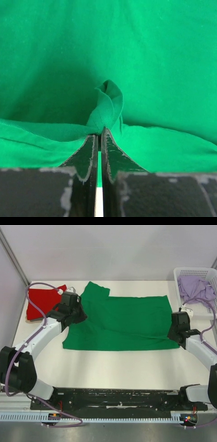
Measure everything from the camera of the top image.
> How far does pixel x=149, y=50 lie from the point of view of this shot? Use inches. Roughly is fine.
approximately 13 inches
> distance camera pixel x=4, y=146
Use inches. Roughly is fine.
approximately 9 inches
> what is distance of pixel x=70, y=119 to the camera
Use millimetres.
approximately 279 millimetres
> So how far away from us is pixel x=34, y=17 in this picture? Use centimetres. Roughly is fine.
approximately 24 centimetres
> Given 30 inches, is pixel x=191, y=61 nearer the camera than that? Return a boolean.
true
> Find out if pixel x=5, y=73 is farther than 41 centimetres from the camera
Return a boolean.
false
